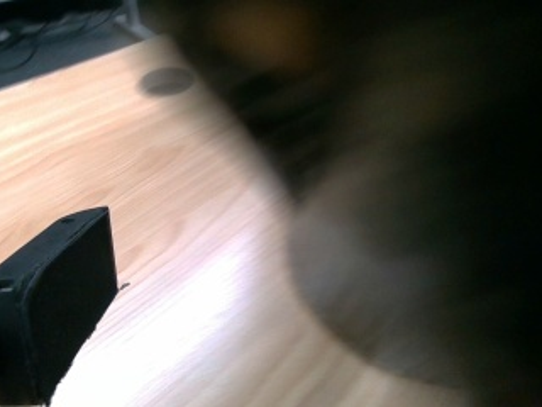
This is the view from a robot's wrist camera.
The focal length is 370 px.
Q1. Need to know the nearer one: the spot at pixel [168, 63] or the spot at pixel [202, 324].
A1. The spot at pixel [202, 324]

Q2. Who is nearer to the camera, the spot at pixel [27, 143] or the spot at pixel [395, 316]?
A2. The spot at pixel [395, 316]

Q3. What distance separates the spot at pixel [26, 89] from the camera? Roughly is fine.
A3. 326 mm

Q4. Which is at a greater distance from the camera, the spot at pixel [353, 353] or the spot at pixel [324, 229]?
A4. The spot at pixel [324, 229]

